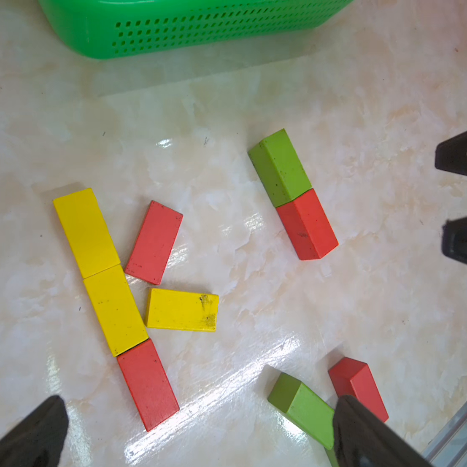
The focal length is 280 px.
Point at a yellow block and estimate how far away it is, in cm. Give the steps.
Pixel: (77, 209)
Edges: (71, 194), (102, 270)
Size in pixels = sqrt((102 - 71)^2 + (270 - 194)^2) = 82 px
True size: about 5.9 cm
Distance = focal length * true size / size in pixels = 280 * 5.9 / 82 = 20.1 cm
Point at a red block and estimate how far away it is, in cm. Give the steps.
Pixel: (161, 222)
Edges: (141, 279), (168, 208)
Size in pixels = sqrt((168 - 141)^2 + (279 - 208)^2) = 76 px
True size: about 6.0 cm
Distance = focal length * true size / size in pixels = 280 * 6.0 / 76 = 22.1 cm
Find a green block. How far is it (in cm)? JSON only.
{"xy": [273, 157], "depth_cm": 26.6}
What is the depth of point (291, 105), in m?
0.313
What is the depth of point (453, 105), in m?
0.422
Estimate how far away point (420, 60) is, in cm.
40.4
